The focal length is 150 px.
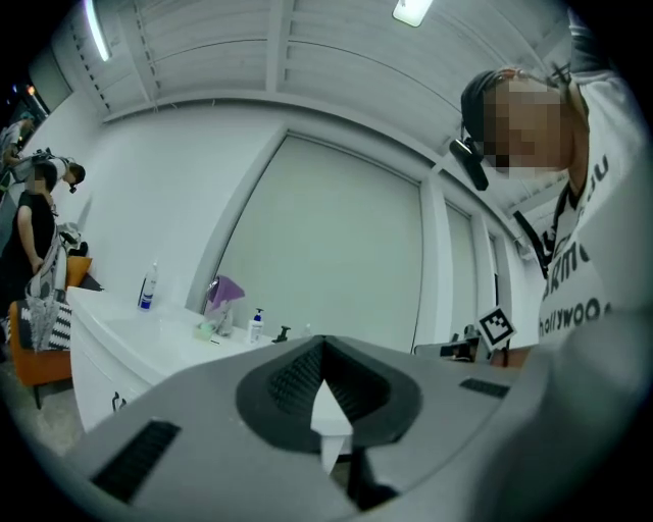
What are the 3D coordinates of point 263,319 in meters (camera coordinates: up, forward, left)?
(-0.359, 0.862, 0.366)

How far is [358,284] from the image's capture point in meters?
1.057

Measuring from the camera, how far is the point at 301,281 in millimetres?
972

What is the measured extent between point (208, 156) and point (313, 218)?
3.154 feet

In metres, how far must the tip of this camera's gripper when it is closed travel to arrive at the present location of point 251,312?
0.909

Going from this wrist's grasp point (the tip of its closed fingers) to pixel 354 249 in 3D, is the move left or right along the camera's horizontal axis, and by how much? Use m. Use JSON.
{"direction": "right", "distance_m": 0.215}

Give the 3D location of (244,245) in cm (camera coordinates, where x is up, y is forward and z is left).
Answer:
(10.2, 94.7, 52.7)

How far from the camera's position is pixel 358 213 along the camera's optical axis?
1.213 metres

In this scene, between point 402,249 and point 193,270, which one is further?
point 402,249

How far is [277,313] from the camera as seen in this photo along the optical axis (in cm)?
89.0

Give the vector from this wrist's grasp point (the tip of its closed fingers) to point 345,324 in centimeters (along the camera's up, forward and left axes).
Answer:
(-37.2, 85.8, -13.1)

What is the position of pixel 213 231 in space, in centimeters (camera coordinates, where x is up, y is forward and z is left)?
(16.5, 76.7, 63.5)

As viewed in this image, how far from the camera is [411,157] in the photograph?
1.363 metres

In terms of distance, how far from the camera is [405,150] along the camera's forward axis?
4.504 feet

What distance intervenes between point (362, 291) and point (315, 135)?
60.72 inches

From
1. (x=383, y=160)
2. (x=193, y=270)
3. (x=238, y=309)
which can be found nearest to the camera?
(x=193, y=270)

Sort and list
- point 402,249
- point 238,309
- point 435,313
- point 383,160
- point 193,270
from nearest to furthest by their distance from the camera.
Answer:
point 193,270 < point 238,309 < point 435,313 < point 402,249 < point 383,160

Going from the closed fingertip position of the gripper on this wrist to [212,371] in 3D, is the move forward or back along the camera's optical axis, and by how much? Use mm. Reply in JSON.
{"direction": "back", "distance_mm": 58}

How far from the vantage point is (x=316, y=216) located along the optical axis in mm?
1117

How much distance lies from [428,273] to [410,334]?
53.0 centimetres

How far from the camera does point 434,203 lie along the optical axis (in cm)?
127.7

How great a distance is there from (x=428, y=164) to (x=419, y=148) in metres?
0.280

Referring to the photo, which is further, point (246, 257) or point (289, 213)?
point (289, 213)

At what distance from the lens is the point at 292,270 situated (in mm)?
978

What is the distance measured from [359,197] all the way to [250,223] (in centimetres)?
91.2

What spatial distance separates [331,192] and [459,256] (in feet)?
5.306

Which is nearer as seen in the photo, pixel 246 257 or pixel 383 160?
pixel 246 257
